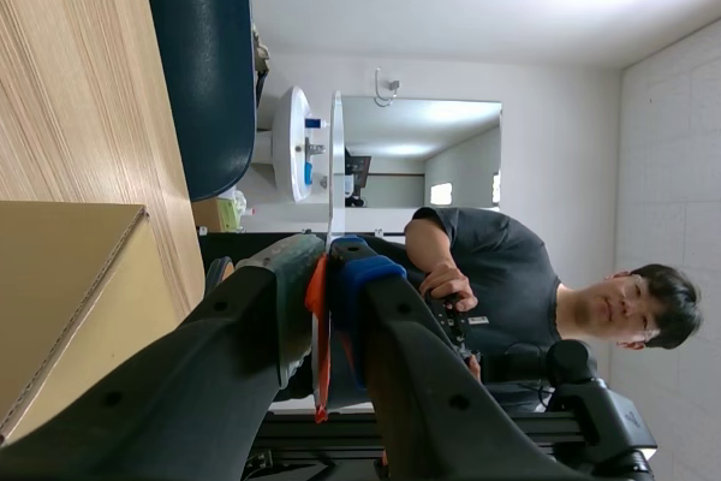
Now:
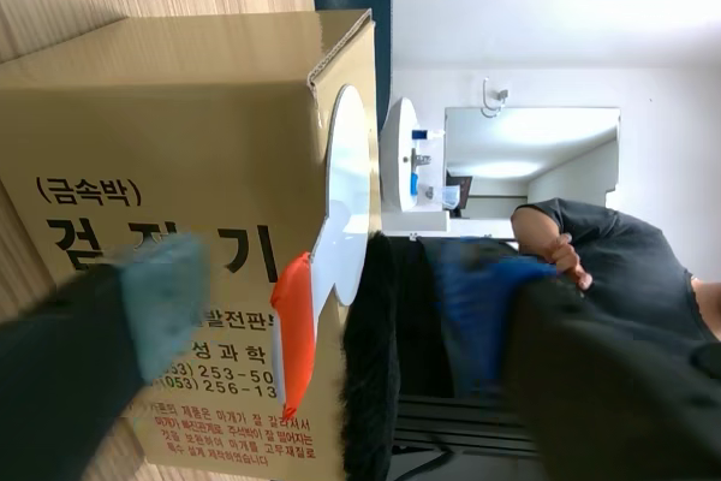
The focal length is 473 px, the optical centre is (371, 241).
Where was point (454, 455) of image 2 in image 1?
[338, 466]
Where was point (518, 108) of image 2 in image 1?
[409, 99]
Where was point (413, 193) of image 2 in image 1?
[308, 182]
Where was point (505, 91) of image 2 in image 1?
[396, 82]
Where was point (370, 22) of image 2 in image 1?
[145, 219]
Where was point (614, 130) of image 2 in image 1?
[498, 119]
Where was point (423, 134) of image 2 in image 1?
[316, 122]
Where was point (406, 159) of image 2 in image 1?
[299, 148]
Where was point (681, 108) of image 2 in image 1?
[555, 104]
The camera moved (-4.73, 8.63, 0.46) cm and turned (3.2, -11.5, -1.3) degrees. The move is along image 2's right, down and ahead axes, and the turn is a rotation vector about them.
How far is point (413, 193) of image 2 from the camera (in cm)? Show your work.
In image 1: (308, 182)
Lens distortion: small
Corrected for the turn = (308, 182) rotated by (-3.2, 11.5, 1.3) degrees = (404, 209)
Shift in y = 209 − 193 = 16 px
Pixels from centre = 209 − 241 = -32 px
Depth = (focal length × move down − pixels from centre × move ahead) ÷ shift = (473 × 8.63 − (-32) × 0.46) ÷ 16 = (4081.99 − (-14.72)) ÷ 16 = 4096.71 ÷ 16 = 256.0 cm
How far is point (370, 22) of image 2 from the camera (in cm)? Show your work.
In image 1: (145, 219)
Lens distortion: small
Corrected for the turn = (145, 219) rotated by (-3.2, 11.5, 1.3) degrees = (253, 242)
Shift in y = 242 − 22 = 220 px
Pixels from centre = 242 − 241 = 1 px
Depth = (focal length × move down − pixels from centre × move ahead) ÷ shift = (473 × 8.63 − 1 × 0.46) ÷ 220 = (4081.99 − 0.46) ÷ 220 = 4081.53 ÷ 220 = 18.6 cm
